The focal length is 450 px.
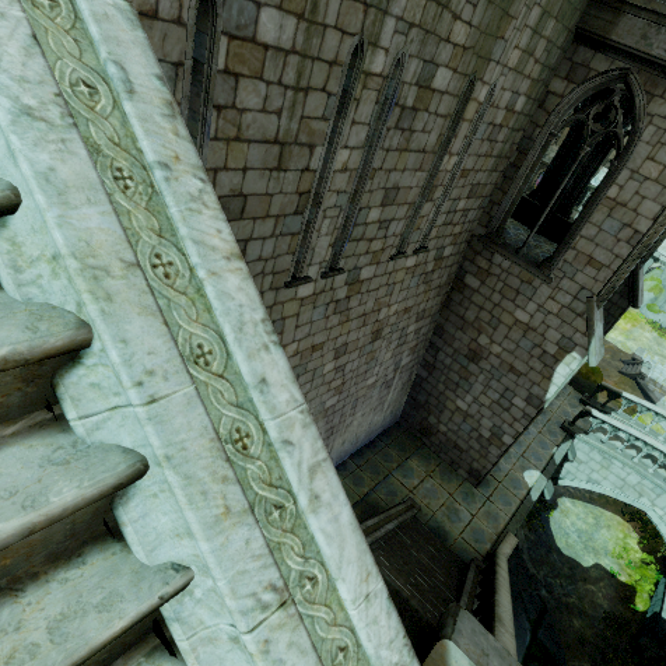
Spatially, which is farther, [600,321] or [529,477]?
[529,477]

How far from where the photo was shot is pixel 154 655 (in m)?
1.29

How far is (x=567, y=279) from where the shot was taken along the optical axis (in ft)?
37.4

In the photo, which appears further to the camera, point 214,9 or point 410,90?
point 410,90

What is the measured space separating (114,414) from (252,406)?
1.33 ft

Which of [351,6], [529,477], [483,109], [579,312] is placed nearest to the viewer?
[351,6]

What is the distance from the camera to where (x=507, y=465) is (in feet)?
53.2

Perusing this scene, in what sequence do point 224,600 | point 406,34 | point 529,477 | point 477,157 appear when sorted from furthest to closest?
point 529,477 > point 477,157 > point 406,34 > point 224,600

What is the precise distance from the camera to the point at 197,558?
1279mm

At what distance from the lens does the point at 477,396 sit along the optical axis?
45.8 feet

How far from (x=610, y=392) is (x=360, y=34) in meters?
20.5

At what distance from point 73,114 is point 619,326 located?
5100 centimetres

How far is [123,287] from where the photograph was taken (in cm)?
130

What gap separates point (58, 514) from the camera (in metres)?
1.13

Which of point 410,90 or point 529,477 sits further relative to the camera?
point 529,477

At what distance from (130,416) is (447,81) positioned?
8.20m

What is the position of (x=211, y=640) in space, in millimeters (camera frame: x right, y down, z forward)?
(-364, 929, 1290)

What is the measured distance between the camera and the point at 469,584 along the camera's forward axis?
1046cm

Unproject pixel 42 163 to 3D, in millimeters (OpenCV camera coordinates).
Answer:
(-759, -438, 1265)

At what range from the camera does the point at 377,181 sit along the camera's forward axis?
7967 mm

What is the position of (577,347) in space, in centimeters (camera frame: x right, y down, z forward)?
(652, 42, 1162)

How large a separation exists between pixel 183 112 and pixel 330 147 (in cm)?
248

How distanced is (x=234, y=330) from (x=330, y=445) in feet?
38.7
